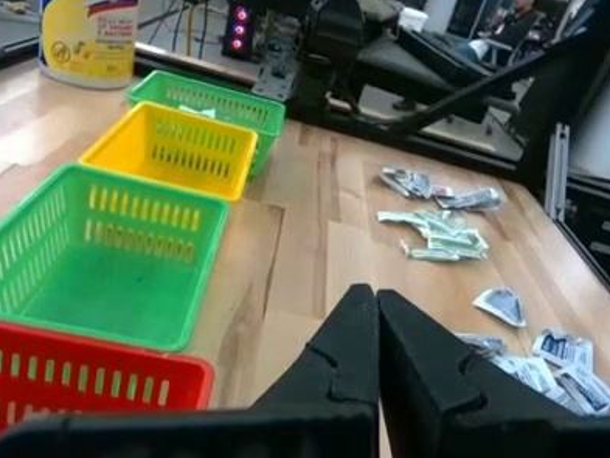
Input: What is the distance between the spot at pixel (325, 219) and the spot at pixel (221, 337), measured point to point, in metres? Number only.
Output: 0.202
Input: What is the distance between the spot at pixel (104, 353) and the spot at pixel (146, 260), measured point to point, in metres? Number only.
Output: 0.157
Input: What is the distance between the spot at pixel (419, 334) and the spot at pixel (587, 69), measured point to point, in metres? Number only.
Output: 0.759
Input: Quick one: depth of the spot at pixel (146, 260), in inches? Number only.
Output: 14.7
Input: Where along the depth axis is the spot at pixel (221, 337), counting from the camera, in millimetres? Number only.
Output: 338
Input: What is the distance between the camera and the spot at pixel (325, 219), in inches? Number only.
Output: 20.0
